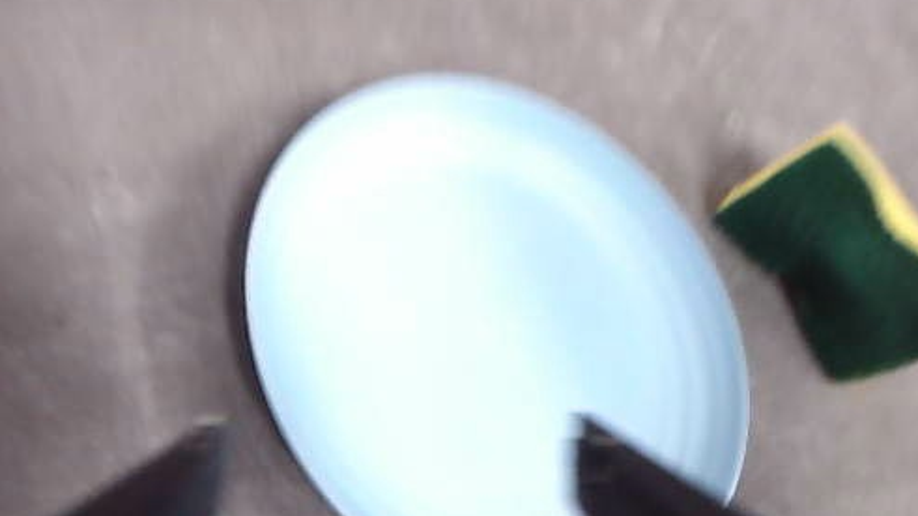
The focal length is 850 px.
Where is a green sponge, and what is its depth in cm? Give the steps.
Pixel: (879, 294)
Edge pixels: (793, 304), (917, 214)
Apparent span = sqrt((917 - 793)^2 + (304 - 214)^2) = 153 px
Physical span ≈ 6.8 cm
Distance from the camera = focal length * physical span / apparent span = 850 * 6.8 / 153 = 37.8 cm
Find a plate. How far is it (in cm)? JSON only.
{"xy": [472, 275], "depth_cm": 32.4}
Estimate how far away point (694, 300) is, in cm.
33.9
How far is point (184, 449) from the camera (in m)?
0.117
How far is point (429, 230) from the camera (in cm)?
32.5
